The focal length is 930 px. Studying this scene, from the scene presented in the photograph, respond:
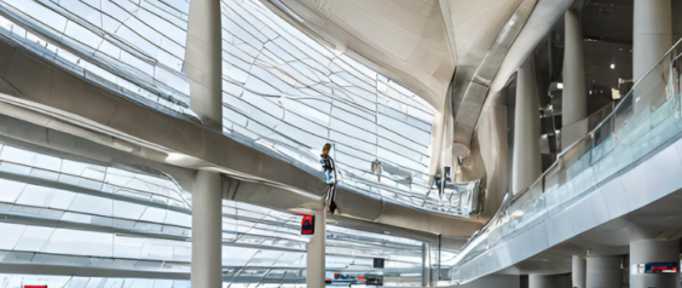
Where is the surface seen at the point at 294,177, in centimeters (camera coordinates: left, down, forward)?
(171, 123, 3432)

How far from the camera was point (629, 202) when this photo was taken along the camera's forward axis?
1793 centimetres

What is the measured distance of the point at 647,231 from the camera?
2205cm

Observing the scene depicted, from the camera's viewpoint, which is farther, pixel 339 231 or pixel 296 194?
pixel 339 231

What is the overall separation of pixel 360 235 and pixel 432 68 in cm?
1914

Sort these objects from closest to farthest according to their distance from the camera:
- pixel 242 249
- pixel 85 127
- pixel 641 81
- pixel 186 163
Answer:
pixel 641 81 → pixel 85 127 → pixel 186 163 → pixel 242 249

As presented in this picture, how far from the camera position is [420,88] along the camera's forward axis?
49.2 metres

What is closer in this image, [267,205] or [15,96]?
[15,96]

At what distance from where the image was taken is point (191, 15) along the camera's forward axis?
30008 mm

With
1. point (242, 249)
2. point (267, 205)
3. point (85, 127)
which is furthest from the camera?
point (242, 249)

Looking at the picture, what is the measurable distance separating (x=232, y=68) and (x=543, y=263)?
1523cm

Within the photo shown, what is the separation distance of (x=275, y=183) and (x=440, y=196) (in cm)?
2544

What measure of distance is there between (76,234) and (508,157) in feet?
98.2

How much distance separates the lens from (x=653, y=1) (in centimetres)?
2389

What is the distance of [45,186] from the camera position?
102 ft

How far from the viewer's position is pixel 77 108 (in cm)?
2065

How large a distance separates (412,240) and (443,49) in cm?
2776

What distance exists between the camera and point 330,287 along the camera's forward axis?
6476 cm

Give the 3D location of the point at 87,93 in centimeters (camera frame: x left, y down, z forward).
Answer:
(561, -110, 2099)

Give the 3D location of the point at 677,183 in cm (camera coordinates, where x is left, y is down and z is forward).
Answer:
(-558, 65, 1513)

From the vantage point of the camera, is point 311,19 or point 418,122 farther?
point 418,122

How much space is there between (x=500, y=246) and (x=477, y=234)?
7906 millimetres

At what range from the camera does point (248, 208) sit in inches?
1704
